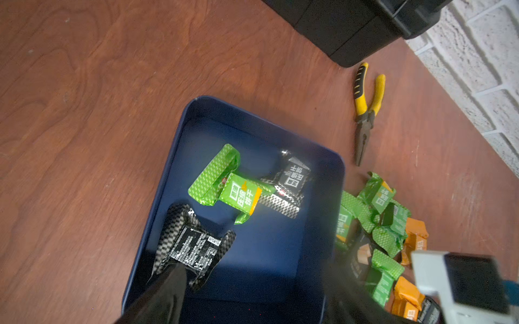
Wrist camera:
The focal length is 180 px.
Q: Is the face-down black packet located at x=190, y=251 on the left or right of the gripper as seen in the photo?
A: Easy: left.
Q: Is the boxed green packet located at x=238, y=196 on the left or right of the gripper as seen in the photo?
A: Easy: left.
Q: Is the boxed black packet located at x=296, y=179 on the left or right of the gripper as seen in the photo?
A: Easy: right.
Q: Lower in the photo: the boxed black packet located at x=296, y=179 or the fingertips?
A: In the photo, the fingertips appear lower than the boxed black packet located at x=296, y=179.
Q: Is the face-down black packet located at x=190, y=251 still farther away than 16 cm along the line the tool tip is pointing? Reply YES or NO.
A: NO
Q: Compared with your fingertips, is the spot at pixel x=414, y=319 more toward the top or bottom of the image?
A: The spot at pixel x=414, y=319 is closer to the bottom edge than the fingertips.
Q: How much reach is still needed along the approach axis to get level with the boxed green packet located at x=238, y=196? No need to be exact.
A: About 4 in, forward only.
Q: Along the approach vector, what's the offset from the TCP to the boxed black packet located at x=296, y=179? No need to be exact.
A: 5 in ahead.
